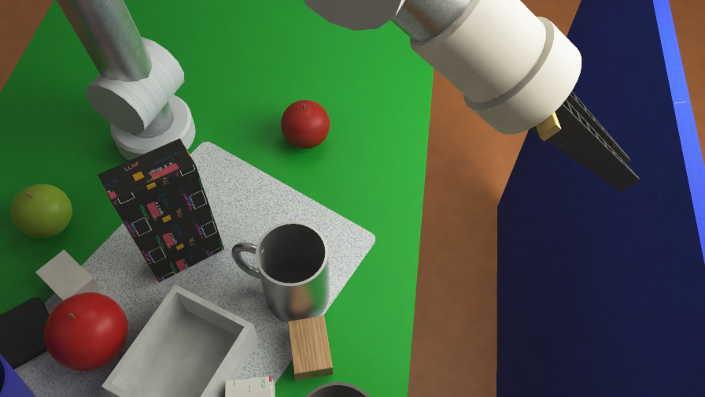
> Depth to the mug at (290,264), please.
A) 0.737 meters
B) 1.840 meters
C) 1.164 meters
A
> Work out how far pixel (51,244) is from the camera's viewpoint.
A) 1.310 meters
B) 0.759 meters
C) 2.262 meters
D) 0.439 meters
B
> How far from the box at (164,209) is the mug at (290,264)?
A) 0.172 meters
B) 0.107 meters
A
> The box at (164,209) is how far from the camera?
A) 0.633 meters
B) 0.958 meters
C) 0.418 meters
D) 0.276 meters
A
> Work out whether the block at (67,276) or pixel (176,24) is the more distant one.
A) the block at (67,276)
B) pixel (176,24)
B
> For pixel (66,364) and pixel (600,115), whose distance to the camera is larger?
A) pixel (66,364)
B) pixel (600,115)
B
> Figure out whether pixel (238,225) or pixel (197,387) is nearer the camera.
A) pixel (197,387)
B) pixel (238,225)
A
